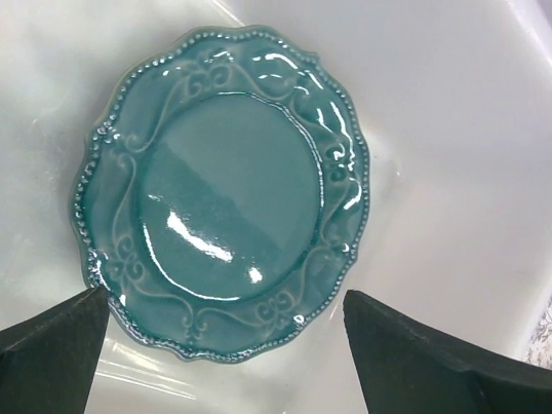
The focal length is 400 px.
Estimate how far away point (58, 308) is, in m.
0.12
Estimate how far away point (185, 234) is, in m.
0.25
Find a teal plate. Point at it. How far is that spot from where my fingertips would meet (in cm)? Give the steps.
Where the fingertips would meet: at (225, 299), depth: about 14.9 cm
Teal plate: at (220, 202), depth: about 25.8 cm
Ahead = object depth - fingertip depth = 25.8 - 14.9 = 10.9 cm
Right of the fingertips: about -0.4 cm
Down from the fingertips: about -4.8 cm
Distance = sqrt(ahead^2 + right^2 + down^2) = sqrt(10.9^2 + (-0.4)^2 + (-4.8)^2) = 11.9 cm
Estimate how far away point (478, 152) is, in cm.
27.1
